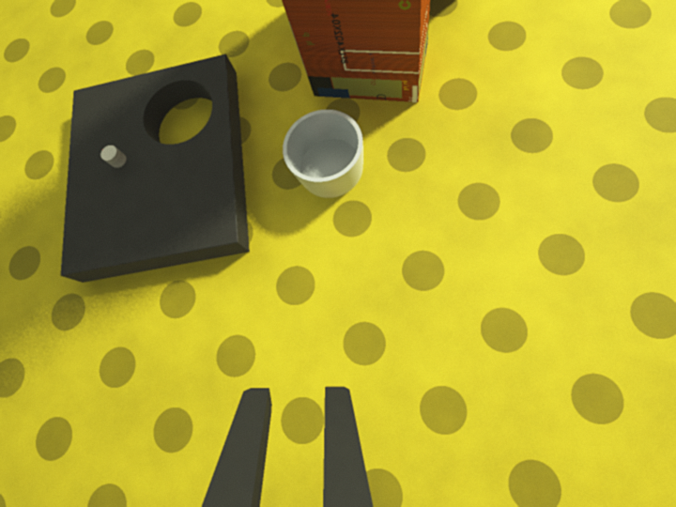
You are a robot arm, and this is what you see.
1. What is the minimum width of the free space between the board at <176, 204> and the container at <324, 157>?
3.6 cm
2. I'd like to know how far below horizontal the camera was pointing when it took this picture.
71 deg
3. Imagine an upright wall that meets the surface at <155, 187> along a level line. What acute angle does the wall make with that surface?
90 deg
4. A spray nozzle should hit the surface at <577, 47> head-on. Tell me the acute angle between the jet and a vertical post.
0 deg
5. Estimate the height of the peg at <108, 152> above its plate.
1.0 cm
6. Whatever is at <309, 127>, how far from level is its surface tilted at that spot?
85 deg
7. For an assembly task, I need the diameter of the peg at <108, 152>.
1.1 cm
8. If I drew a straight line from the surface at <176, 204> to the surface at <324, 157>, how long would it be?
9.9 cm
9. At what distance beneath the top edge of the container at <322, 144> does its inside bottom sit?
2.5 cm
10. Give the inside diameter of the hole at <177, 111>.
5.0 cm
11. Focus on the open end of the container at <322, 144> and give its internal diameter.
4.3 cm
